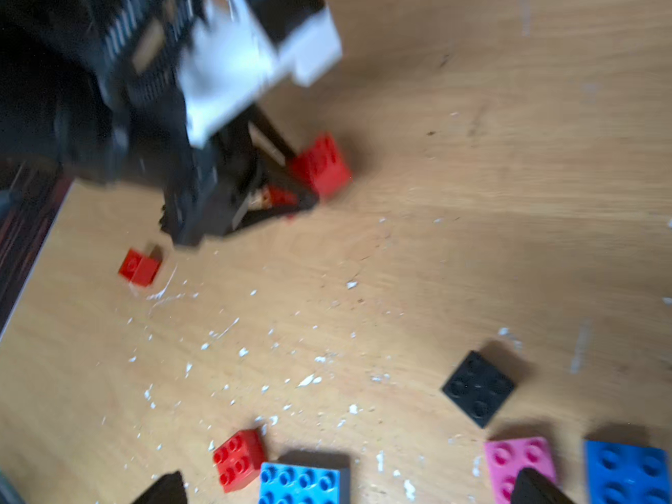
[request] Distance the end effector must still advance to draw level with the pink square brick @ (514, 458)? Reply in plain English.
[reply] The along-axis distance from the fingertips to the pink square brick @ (514, 458) works out to 69 mm.
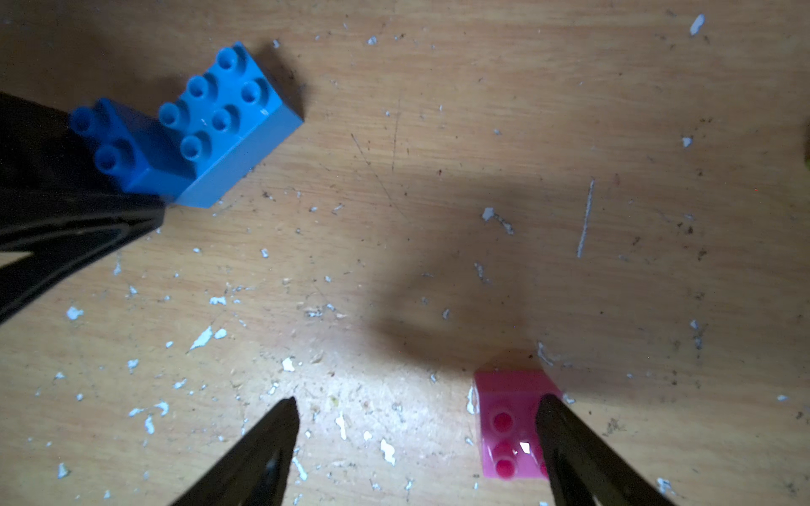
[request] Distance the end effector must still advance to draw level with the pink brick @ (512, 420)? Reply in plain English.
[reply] The along-axis distance from the fingertips to the pink brick @ (512, 420) works out to 5 mm.
